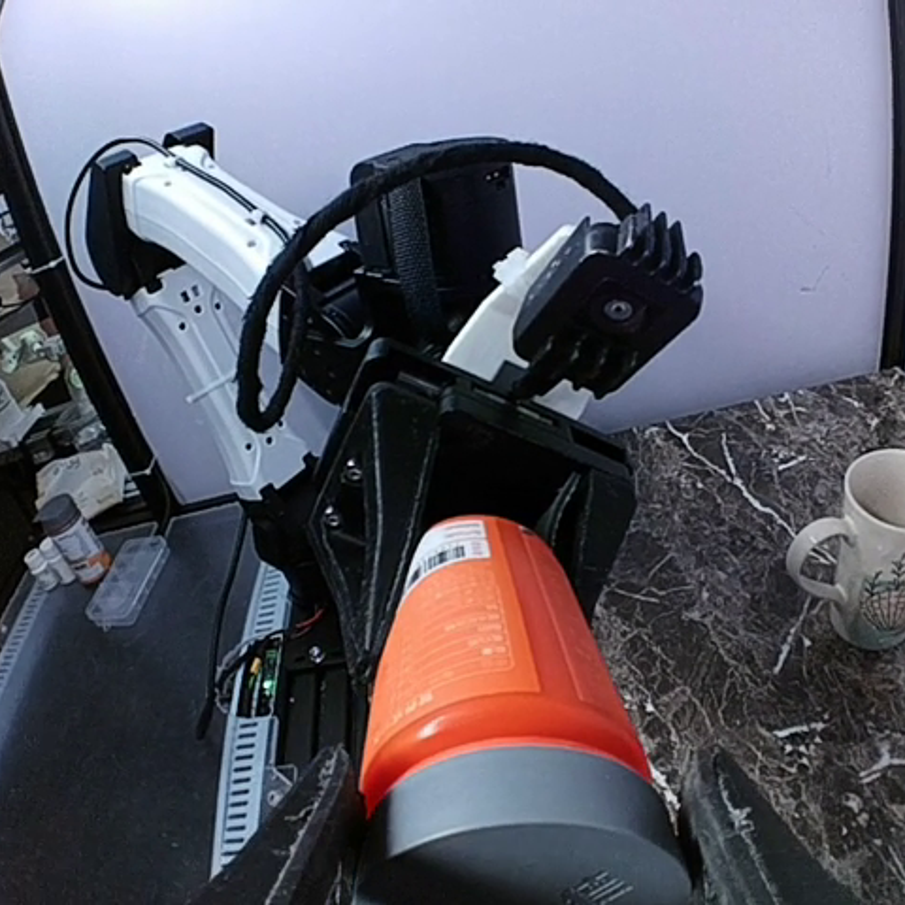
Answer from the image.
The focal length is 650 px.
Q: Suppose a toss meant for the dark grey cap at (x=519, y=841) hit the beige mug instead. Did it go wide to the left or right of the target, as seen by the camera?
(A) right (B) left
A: A
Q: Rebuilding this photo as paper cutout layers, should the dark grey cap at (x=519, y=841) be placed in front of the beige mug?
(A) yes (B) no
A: A
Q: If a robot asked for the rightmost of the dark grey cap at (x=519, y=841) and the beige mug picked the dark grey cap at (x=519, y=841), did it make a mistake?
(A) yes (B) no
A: A
